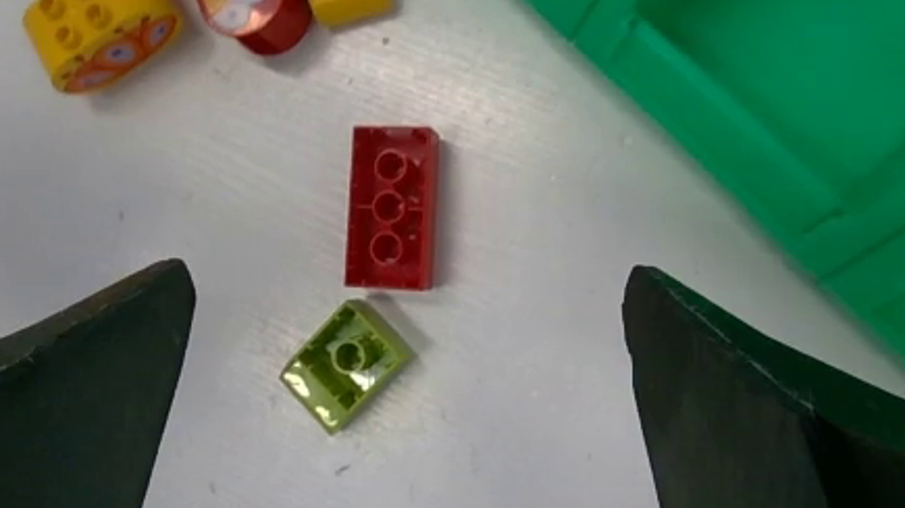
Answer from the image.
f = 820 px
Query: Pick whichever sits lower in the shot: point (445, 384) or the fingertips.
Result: Point (445, 384) is lower in the shot.
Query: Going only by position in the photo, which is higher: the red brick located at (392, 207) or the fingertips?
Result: In the photo, the red brick located at (392, 207) appears higher than the fingertips.
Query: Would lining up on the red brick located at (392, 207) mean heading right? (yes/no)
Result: no
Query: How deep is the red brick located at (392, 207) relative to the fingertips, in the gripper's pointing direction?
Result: 12.3 centimeters along the approach axis.
